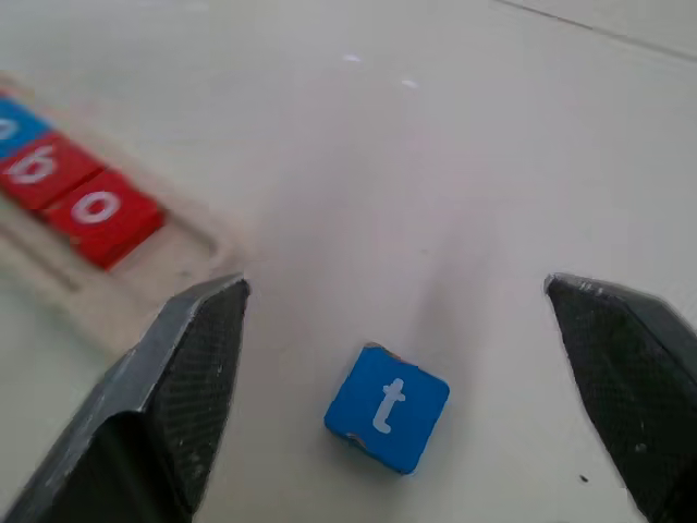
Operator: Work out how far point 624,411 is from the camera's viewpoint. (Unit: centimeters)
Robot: 7.2 cm
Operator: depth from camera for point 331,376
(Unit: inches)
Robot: 5.6 in
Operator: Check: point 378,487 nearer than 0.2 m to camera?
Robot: Yes
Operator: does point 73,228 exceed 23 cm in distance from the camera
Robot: No
